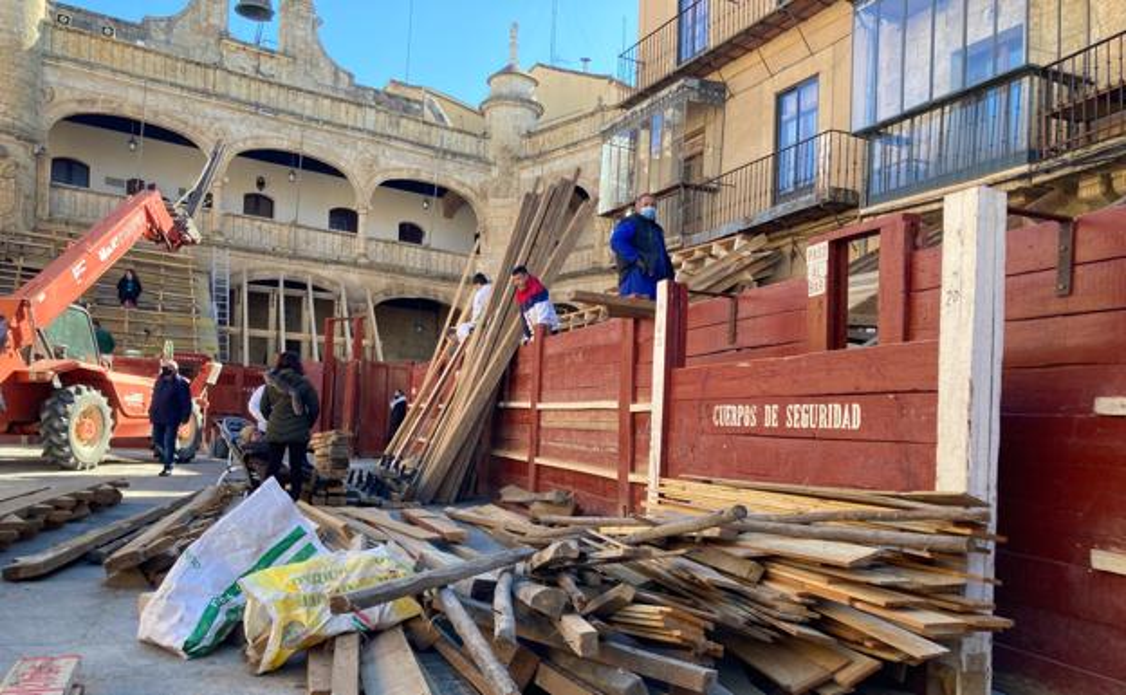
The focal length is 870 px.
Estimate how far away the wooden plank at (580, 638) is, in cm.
317.2
